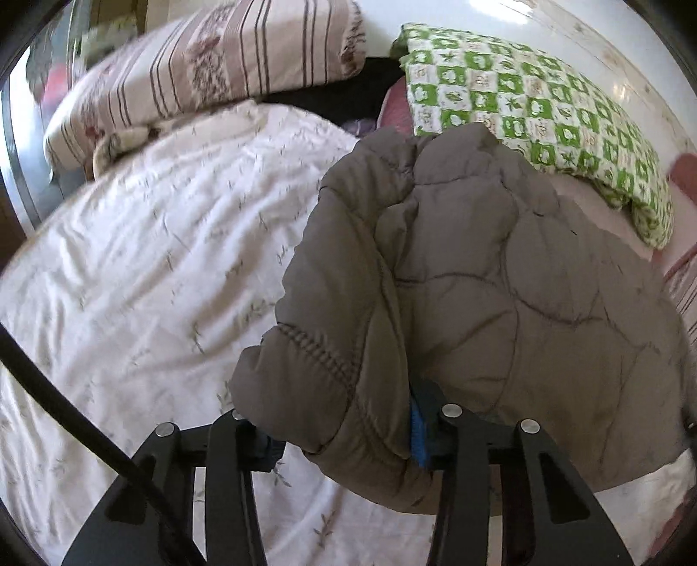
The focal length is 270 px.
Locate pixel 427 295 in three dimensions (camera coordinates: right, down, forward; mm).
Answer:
(42, 2, 137)

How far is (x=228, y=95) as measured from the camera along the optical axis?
0.349 m

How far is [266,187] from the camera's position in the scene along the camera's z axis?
305 millimetres

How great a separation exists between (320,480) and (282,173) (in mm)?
344

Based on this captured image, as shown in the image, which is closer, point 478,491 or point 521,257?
point 478,491

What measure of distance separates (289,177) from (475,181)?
242 millimetres

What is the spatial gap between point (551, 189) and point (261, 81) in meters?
0.458

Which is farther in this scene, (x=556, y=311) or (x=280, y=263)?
(x=280, y=263)

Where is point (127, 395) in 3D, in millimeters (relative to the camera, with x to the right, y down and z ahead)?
(-152, 72, 128)

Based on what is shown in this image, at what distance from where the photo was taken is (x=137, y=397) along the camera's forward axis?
131mm

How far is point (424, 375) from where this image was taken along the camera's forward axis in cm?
11.8

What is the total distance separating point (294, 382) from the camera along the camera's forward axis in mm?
81

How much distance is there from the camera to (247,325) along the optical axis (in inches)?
7.49

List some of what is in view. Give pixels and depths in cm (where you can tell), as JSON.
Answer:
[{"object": "black cable", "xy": [65, 414]}, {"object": "green checked pillow", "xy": [536, 109], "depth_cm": 25.6}, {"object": "grey-brown quilted jacket", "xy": [501, 283], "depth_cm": 13.3}, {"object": "striped pillow", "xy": [209, 65]}]

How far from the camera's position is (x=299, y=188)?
12.57 inches

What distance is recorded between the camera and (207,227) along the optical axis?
0.818ft

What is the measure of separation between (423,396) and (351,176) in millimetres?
161

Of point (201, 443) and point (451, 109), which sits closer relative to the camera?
point (201, 443)
